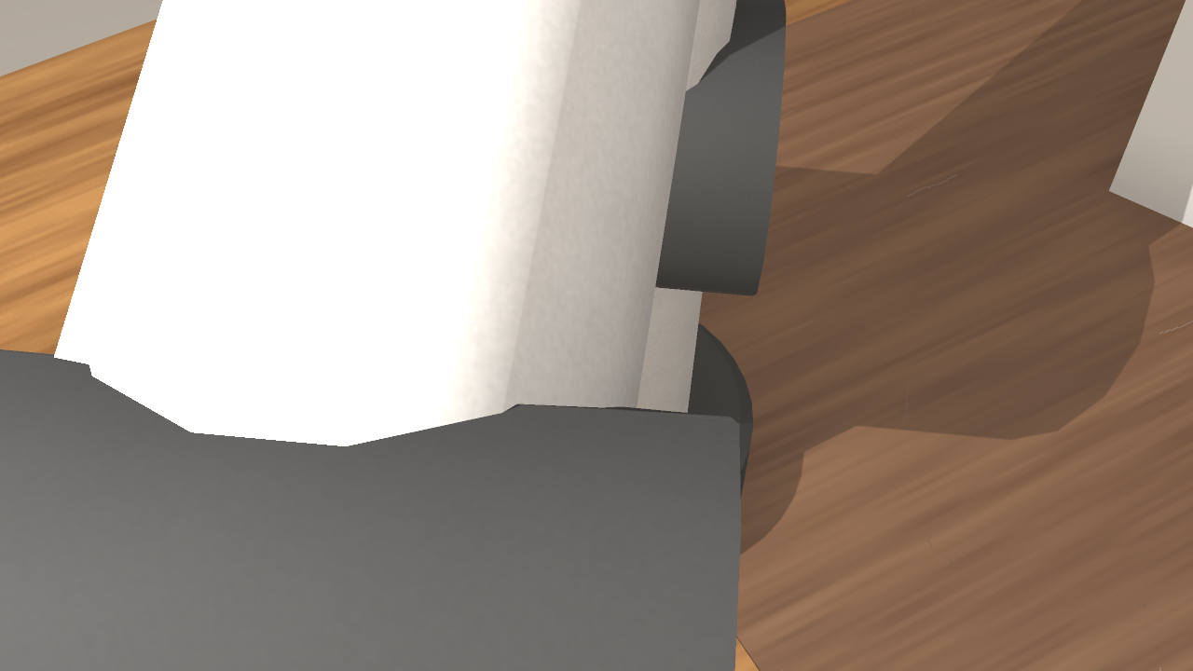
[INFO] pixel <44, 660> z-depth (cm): 11
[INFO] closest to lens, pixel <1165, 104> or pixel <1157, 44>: pixel <1165, 104>
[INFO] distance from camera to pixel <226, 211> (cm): 13
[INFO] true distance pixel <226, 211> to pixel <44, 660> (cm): 4
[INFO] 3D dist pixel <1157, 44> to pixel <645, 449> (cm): 54
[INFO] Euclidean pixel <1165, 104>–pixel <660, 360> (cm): 22
